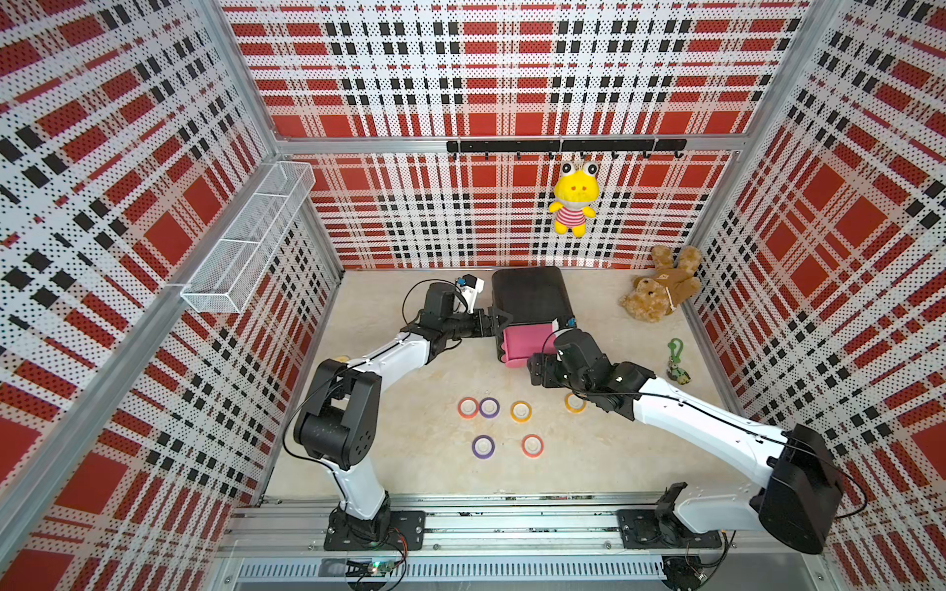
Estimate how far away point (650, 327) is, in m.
1.072
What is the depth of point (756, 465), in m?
0.430
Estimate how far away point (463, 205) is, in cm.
110.2
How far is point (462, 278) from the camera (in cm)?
85.6
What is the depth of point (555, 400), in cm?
94.3
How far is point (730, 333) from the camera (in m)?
1.023
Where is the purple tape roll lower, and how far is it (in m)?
(483, 445), 0.866 m
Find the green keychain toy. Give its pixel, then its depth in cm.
(676, 344), 104.7 cm
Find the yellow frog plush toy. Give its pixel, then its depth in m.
(576, 192), 0.937 m
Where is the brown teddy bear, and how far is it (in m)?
(650, 299), 1.042 m
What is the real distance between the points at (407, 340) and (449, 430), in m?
0.349
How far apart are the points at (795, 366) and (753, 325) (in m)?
0.152
